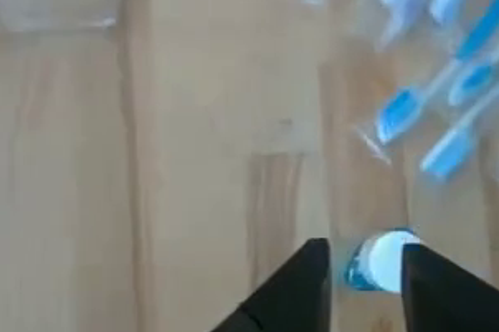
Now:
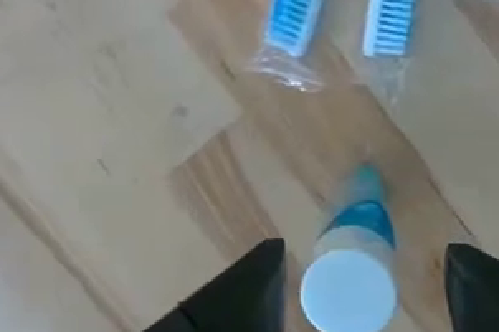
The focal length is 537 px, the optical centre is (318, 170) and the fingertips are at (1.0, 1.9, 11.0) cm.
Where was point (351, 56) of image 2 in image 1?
[409, 161]
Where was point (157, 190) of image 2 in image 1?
[236, 162]
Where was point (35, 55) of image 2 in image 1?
[223, 28]
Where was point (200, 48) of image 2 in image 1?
[324, 97]
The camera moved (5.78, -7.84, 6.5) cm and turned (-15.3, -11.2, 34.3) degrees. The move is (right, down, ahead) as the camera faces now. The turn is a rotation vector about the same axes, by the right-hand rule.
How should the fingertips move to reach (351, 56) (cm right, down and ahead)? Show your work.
In image 1: (409, 161)
Lens distortion: small
Corrected for the turn = (409, 161) rotated by (15.3, 11.2, -34.3) degrees = (456, -72)
Shift in y = -72 − 56 = -128 px
Pixels from centre = -72 − 170 = -242 px
Depth = (focal length × move down − pixels from centre × move ahead) / shift = (537 × (-7.84) − (-242) × 6.5) / (-128) = (-4210.08 − (-1573)) / (-128) = -2637.08 / (-128) = 20.6 cm
Right of the camera = (x − centre x) × depth / focal length = (351 − 318) × 20.6 / 537 = 1.3 cm
Down from the camera = (y − centre y) × depth / focal length = (56 − 170) × 20.6 / 537 = -4.4 cm
Offset = (right, down, depth) − fingertips = (1.3, -4.4, 20.6) − (1.0, 1.9, 11.0) = (0.3, -6.3, 9.6) cm
Between the fingers? no
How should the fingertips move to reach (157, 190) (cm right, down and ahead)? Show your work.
In image 1: (236, 162)
Lens distortion: small
Corrected for the turn = (236, 162) rotated by (15.3, 11.2, -34.3) degrees = (302, 42)
Shift in y = 42 − 190 = -148 px
Pixels from centre = 42 − 170 = -128 px
Depth = (focal length × move down − pixels from centre × move ahead) / shift = (537 × (-7.84) − (-128) × 6.5) / (-148) = (-4210.08 − (-832)) / (-148) = -3378.08 / (-148) = 22.8 cm
Right of the camera = (x − centre x) × depth / focal length = (157 − 318) × 22.8 / 537 = -6.8 cm
Down from the camera = (y − centre y) × depth / focal length = (190 − 170) × 22.8 / 537 = 0.8 cm
Offset = (right, down, depth) − fingertips = (-6.8, 0.8, 22.8) − (1.0, 1.9, 11.0) = (-7.8, -1.1, 11.8) cm
Between the fingers? no
